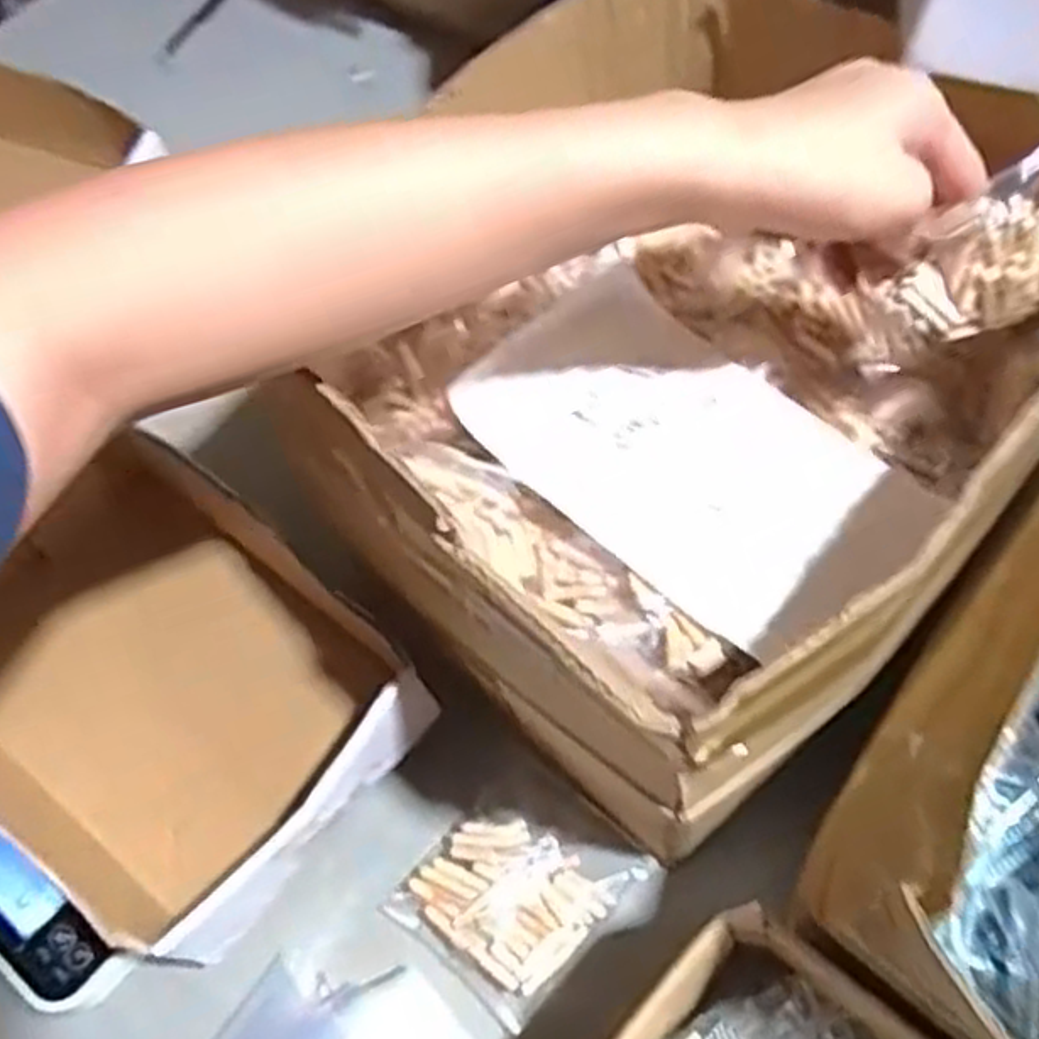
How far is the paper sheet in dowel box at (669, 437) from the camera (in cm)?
50.5
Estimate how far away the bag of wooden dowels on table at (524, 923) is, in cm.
52.7
